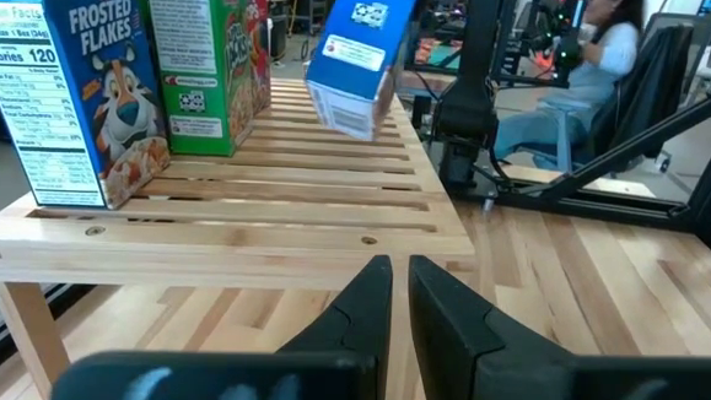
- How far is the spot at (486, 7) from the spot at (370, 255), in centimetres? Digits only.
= 42.5
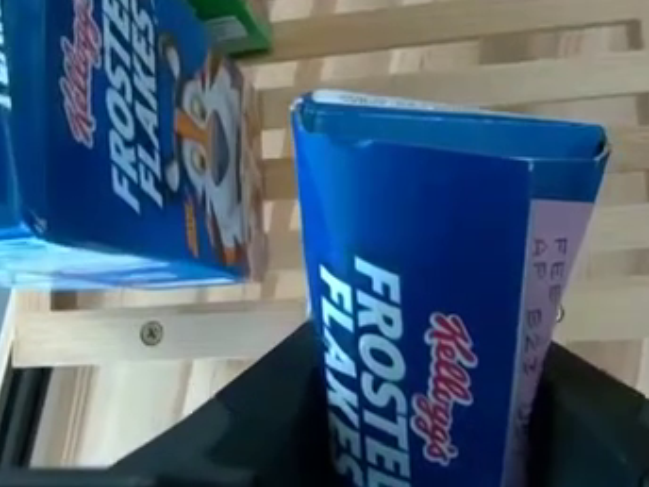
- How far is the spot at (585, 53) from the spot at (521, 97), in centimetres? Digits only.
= 2.7
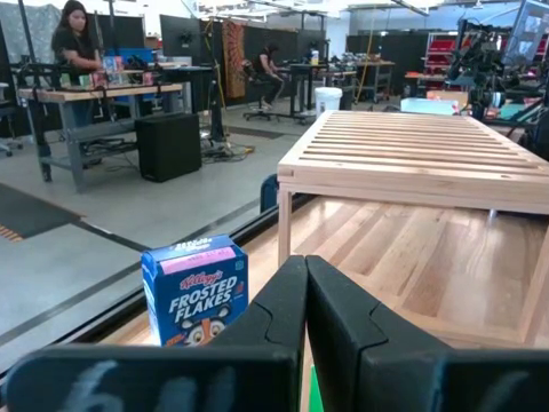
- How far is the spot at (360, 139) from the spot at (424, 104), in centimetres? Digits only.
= 163.6
